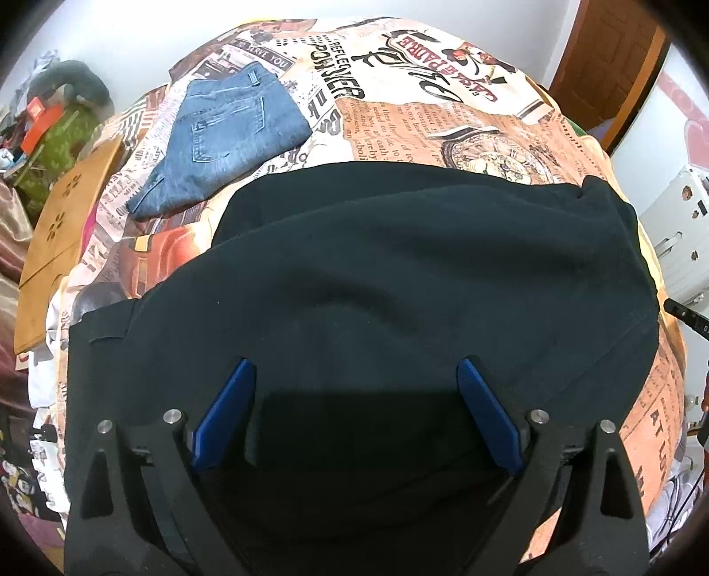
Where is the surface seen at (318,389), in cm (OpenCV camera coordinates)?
(-1.6, 4.3, 10.8)

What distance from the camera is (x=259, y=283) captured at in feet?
0.390

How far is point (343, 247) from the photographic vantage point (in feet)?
0.408

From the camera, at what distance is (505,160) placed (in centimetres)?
24.3

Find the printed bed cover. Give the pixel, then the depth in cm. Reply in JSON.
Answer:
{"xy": [443, 111], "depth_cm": 28.4}

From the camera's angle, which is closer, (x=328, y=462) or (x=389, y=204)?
(x=328, y=462)

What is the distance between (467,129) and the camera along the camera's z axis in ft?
0.895

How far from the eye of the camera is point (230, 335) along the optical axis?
0.375ft

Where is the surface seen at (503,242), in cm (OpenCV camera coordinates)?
(7.5, -2.2, 12.3)

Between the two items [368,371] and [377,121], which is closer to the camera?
[368,371]

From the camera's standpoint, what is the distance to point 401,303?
0.121 meters

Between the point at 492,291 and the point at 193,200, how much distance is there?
32.2cm

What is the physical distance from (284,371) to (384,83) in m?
0.367

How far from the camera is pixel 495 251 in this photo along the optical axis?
12.4cm

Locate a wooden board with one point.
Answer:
[66, 213]

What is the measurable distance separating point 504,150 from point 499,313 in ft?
0.775

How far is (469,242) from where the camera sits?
0.124 metres

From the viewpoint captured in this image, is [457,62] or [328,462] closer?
[328,462]

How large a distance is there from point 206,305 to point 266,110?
0.315 meters
